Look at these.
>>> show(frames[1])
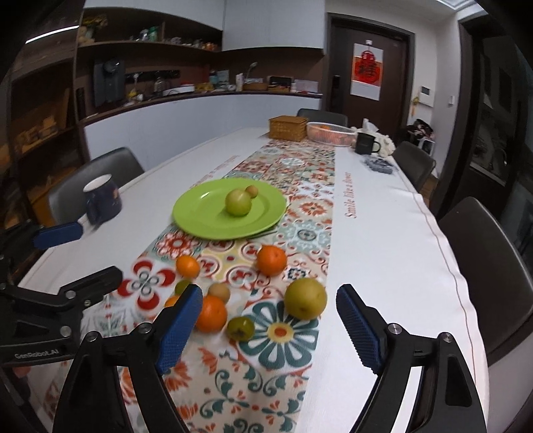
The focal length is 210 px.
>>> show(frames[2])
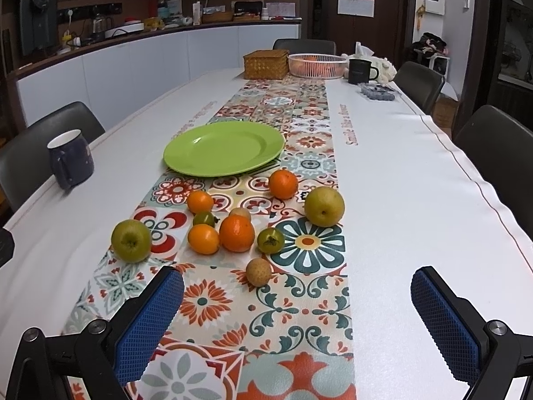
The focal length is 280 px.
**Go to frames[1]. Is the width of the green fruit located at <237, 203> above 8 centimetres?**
No

